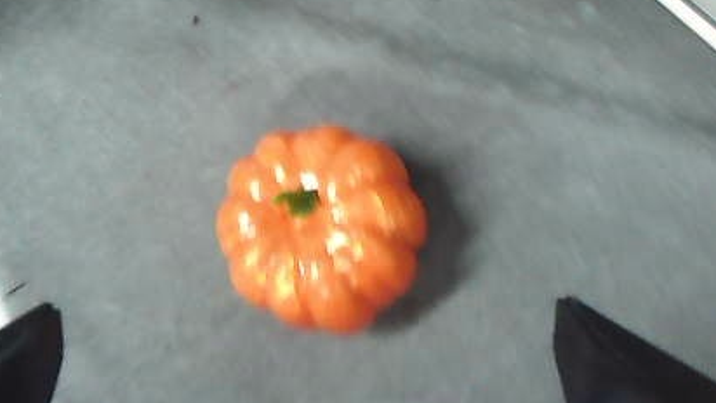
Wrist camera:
### How far ahead along the tool axis is the pumpkin located at (320, 228) from the TCP?
roughly 15.7 centimetres

### Tell me the sideways offset of the pumpkin located at (320, 228) relative to the end effector.
0.4 centimetres to the right

